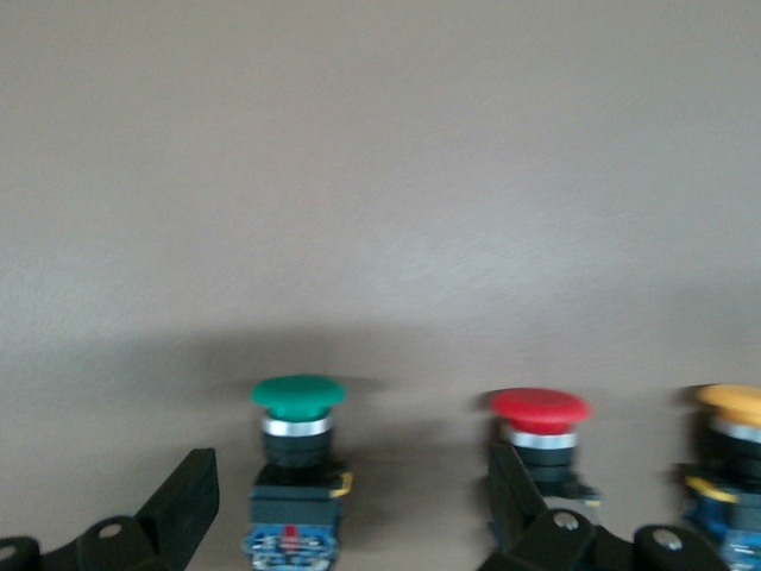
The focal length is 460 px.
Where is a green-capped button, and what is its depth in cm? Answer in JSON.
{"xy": [297, 397], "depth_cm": 18.1}
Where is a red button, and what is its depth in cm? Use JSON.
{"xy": [538, 411], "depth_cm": 18.0}
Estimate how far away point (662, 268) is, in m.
0.211
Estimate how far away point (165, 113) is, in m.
0.213
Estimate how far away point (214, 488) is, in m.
0.149
